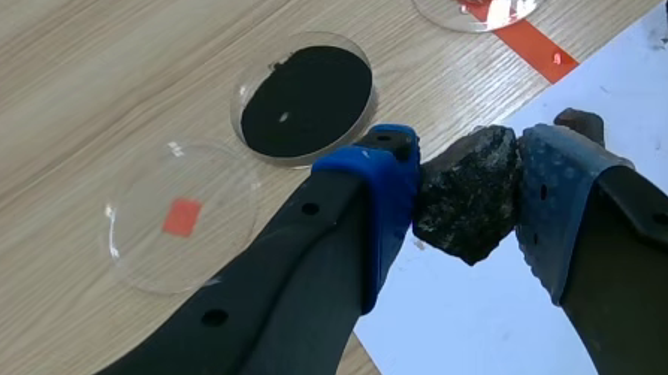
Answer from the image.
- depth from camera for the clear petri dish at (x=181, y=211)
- About 32.8 cm
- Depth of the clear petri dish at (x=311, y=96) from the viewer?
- About 34.5 cm
